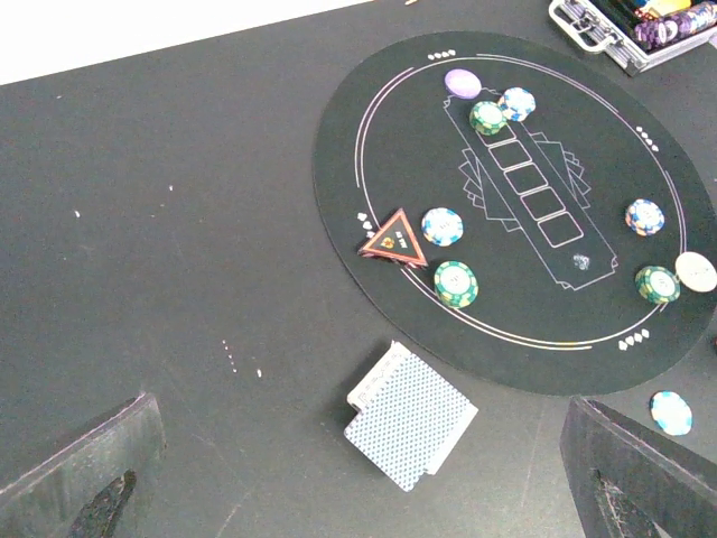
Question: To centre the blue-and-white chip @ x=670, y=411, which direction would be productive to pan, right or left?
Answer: right

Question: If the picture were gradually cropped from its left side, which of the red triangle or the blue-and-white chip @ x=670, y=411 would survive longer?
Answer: the blue-and-white chip

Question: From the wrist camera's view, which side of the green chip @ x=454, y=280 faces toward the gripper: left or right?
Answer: left

